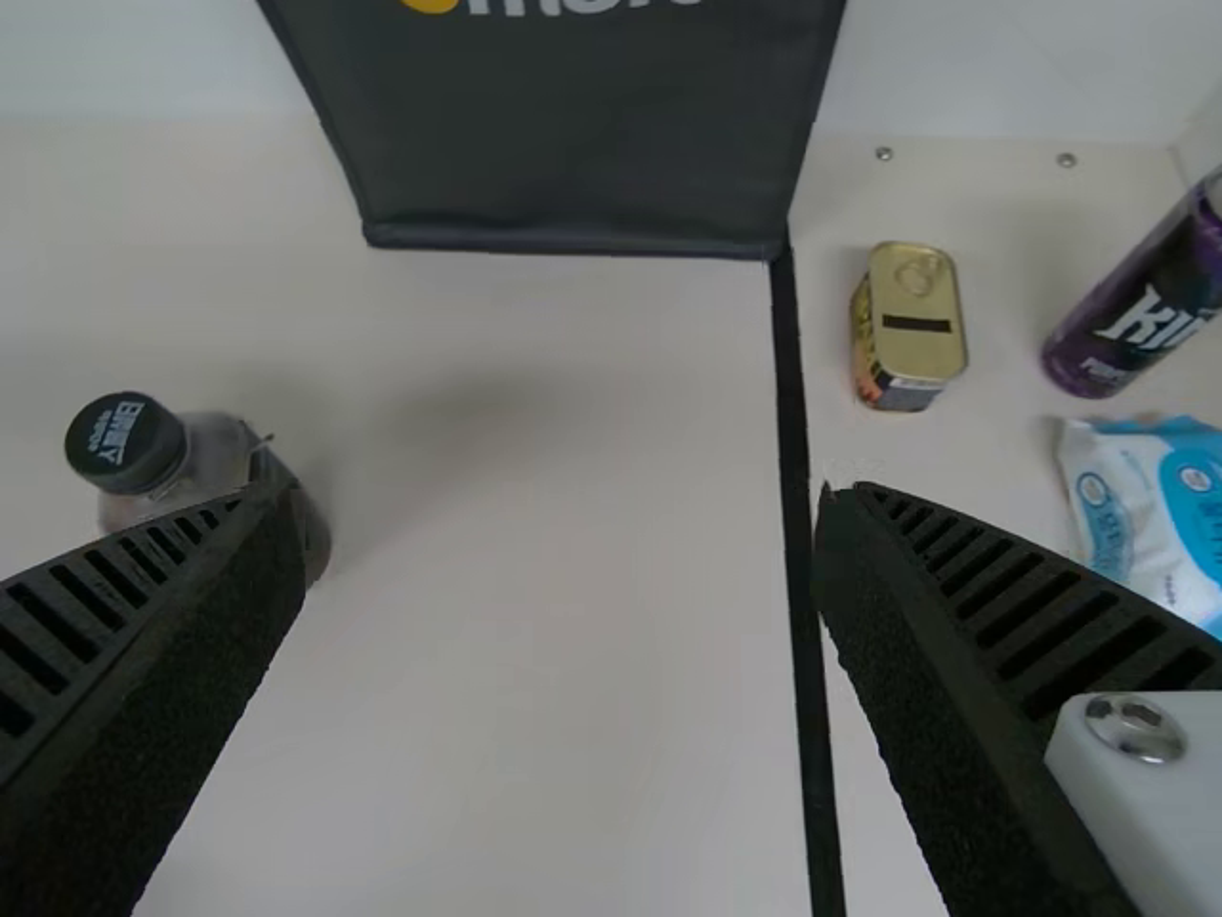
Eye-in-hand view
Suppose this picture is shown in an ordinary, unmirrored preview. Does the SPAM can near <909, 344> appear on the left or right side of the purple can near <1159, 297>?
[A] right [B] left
[B] left
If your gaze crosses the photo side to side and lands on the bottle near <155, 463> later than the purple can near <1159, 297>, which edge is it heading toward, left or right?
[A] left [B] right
[A] left
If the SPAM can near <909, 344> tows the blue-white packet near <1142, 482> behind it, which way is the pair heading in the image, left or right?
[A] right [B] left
[B] left
